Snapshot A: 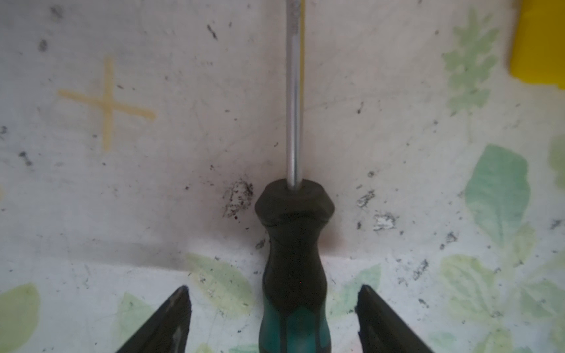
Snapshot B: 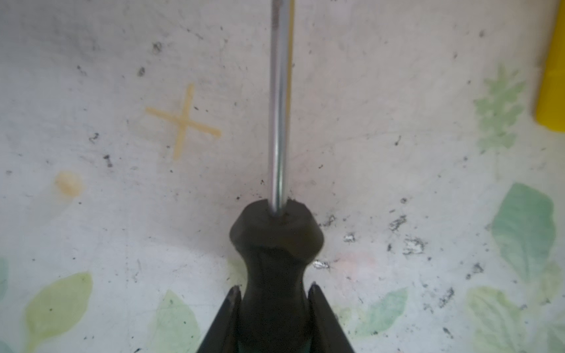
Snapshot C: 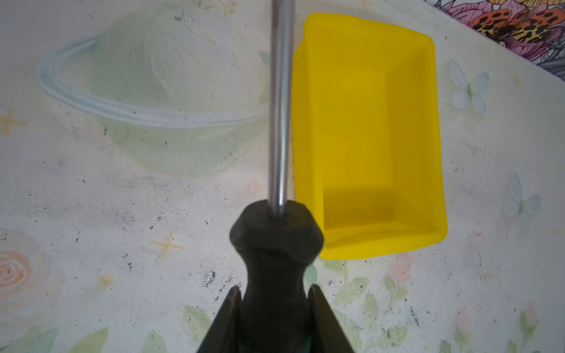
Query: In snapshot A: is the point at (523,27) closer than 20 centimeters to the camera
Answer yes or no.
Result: yes
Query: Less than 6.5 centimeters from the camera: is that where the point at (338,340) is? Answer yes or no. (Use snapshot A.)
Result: no
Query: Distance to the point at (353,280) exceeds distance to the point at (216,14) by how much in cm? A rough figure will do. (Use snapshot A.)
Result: Seen from the camera, the point at (353,280) lies further off than the point at (216,14) by about 4 centimeters.
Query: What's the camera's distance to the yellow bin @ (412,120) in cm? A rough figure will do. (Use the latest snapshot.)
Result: The yellow bin @ (412,120) is at a depth of 31 centimeters.
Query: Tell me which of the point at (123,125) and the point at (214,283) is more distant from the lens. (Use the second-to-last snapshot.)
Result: Measured from the camera, the farther of the point at (123,125) and the point at (214,283) is the point at (214,283).
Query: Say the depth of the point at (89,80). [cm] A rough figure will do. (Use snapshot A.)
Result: The point at (89,80) appears at a camera distance of 8 centimeters.
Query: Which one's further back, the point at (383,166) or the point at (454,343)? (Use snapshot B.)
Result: Checking the point at (383,166) against the point at (454,343), the farther from the camera turns out to be the point at (454,343).
